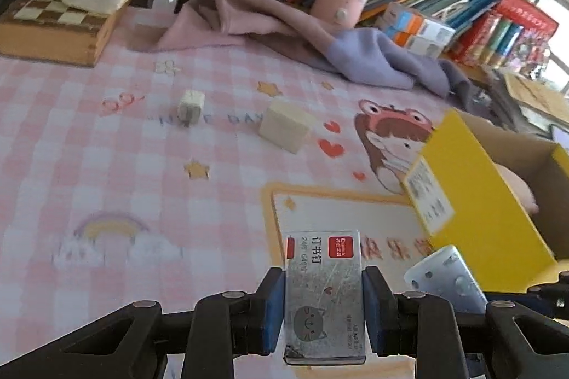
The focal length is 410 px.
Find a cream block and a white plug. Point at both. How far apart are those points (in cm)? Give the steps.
Cream block: at (285, 128), depth ~ 44.8 cm
White plug: at (190, 108), depth ~ 41.4 cm
Gap in the image plane ~ 10.1 cm
Depth gap = 44.8 - 41.4 = 3.4 cm
Straight-line distance = sqrt(gap in the image plane**2 + depth gap**2) = sqrt(10.1**2 + 3.4**2) = 10.7 cm
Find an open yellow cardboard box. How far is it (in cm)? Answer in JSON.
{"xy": [485, 206], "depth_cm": 38.0}
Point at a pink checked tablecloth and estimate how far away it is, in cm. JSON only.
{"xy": [52, 184], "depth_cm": 29.6}
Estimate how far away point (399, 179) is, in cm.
51.4
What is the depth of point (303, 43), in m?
0.629
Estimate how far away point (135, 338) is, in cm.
7.4
